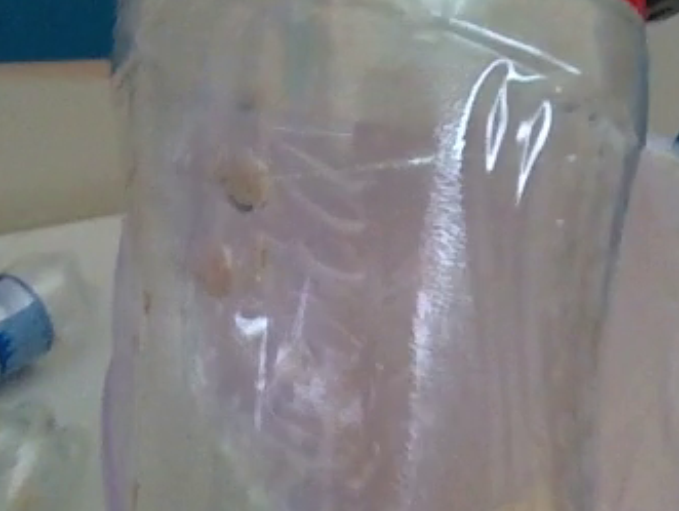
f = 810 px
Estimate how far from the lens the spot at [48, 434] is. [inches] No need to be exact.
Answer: 18 inches
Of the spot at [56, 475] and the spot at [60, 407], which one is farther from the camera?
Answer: the spot at [60, 407]
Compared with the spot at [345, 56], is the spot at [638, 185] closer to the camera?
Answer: no
